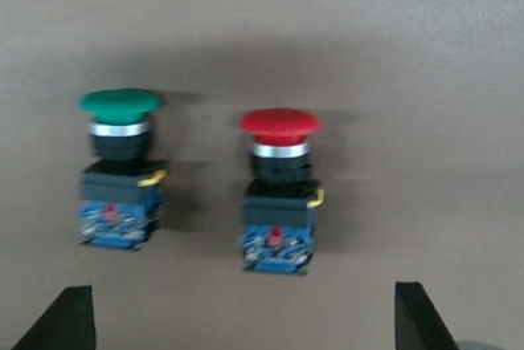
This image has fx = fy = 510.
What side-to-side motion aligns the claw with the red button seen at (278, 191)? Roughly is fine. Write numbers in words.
one centimetre right
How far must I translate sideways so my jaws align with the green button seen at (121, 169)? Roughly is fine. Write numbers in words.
seven centimetres left
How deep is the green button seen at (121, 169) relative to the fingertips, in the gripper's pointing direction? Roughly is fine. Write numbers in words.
eleven centimetres
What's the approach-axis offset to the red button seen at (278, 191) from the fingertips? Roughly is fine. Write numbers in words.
nine centimetres
